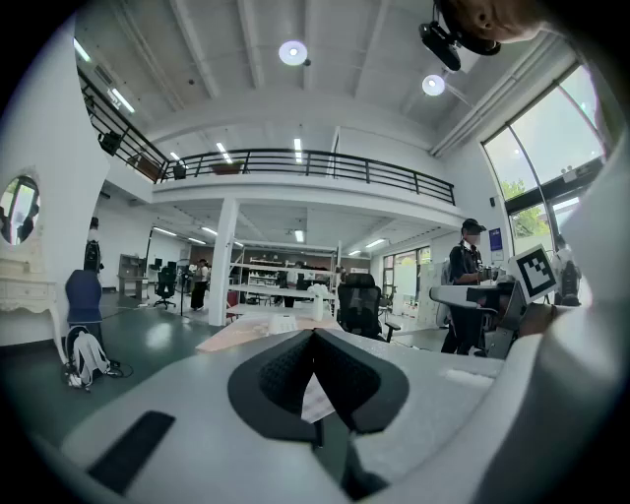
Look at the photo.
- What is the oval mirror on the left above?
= It is above a white, ornate table with curved legs.
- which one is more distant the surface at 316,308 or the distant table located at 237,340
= surface at 316,308
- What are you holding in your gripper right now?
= I don't see anything held in my gripper.
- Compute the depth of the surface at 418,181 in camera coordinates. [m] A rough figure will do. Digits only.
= 3.0
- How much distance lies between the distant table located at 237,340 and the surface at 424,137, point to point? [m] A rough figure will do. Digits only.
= 5.5
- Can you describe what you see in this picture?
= A wide, fisheye view of a bright two-level indoor workspace with a railed balcony, large windows, chairs, shelves and a few people, with dark gripper jaws in the foreground.
